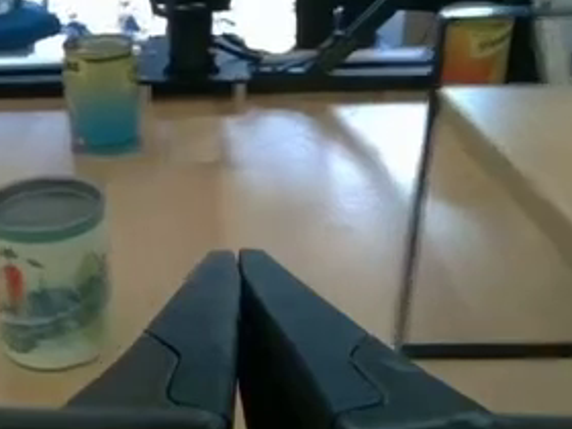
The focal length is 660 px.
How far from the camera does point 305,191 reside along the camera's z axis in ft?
1.762

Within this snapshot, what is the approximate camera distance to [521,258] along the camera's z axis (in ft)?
1.516

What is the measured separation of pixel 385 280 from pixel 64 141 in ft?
1.114

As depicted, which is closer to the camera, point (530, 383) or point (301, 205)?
point (530, 383)

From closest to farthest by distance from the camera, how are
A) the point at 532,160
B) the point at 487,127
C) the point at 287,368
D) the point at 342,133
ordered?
the point at 287,368 → the point at 532,160 → the point at 487,127 → the point at 342,133

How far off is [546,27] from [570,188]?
57.7cm

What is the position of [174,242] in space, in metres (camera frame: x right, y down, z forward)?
(-0.079, 0.019, 0.459)

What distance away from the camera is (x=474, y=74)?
69.8 cm

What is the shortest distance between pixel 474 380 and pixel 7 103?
572 mm

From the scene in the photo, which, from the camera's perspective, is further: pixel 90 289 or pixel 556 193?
pixel 90 289

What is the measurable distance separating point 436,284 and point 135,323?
0.607 ft

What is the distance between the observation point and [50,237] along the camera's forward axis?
0.309 meters

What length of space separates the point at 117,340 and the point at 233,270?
291mm

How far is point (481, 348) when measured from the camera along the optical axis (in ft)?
1.243

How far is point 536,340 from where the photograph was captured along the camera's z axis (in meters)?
0.390

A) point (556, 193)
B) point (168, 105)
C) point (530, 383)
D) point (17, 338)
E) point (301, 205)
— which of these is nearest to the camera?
point (556, 193)

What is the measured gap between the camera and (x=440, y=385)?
6.8cm

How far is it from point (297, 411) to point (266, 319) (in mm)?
13

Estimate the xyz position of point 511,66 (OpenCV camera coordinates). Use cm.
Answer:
(24.4, -16.6, 77.2)

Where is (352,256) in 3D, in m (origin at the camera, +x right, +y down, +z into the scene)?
(0.041, 0.027, 0.454)

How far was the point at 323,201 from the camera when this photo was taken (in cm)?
52.0

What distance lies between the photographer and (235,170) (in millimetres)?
563
